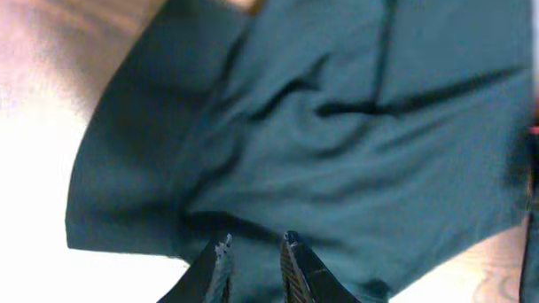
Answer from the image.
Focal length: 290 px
Where does the cloth @ (321, 117) sit laterally compared with the fingertips?
[a] 0.061 m to the right
[b] 0.061 m to the left
Answer:
a
If I'm looking through this camera, how far away is the cloth @ (321, 117)?
[a] 0.880 m
[b] 1.581 m
[c] 0.490 m
[d] 0.273 m
Answer:
d
